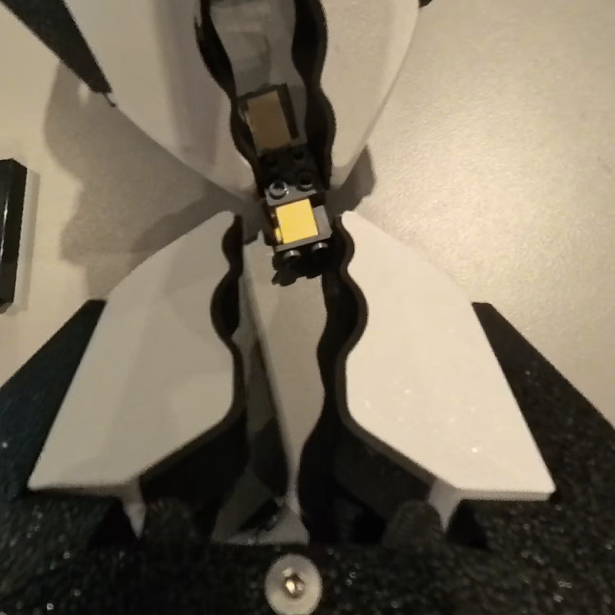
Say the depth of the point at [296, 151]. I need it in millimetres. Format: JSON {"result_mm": 132}
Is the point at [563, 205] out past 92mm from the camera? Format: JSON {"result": true}
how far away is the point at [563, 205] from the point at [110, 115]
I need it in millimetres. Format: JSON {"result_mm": 152}
